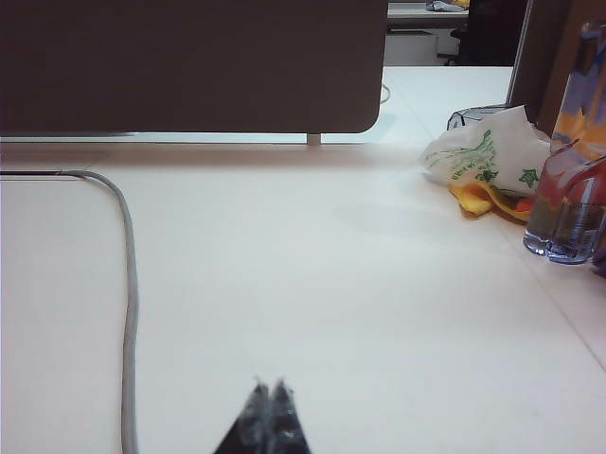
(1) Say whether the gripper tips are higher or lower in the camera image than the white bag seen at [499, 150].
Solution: The gripper tips are lower in the camera image.
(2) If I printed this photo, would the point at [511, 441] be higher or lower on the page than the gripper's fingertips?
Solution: The point at [511, 441] is lower in the photo.
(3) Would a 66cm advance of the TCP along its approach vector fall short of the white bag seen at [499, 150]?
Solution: No.
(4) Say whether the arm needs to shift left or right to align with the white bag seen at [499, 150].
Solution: Right, no doubt.
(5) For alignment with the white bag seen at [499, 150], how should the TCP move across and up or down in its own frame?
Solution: It's 20.6cm to the right and 9.3cm down in the gripper's frame.
